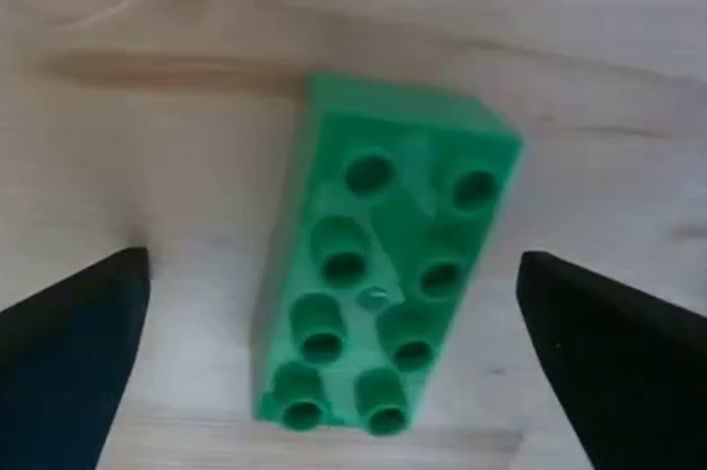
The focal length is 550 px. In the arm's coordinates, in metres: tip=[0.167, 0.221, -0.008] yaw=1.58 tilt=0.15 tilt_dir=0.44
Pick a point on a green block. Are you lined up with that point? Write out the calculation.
Green block: at (389, 276)
Where the gripper would land: (338, 266)
Error right in the picture ~ 0.005 m
Error up in the picture ~ 0.012 m
Picture right, in the arm's axes = (cos(yaw), sin(yaw)) = (cos(1.58), sin(1.58)) = (-0.009, 1.000)
Picture up, in the arm's axes = (-sin(yaw), cos(yaw)) = (-1.000, -0.009)
Move = error right * picture right + error up * picture up = 0.005 * (-0.009, 1.000) + 0.012 * (-1.000, -0.009) = (-0.012, 0.005) m
New position = tip + move = (0.167, 0.221) + (-0.012, 0.005) = (0.155, 0.226) m
Distance to move = sqrt((-0.012)**2 + 0.005**2) = 0.013 m
Lined up (within 0.02 m)? 0.013 < 0.02, so yes
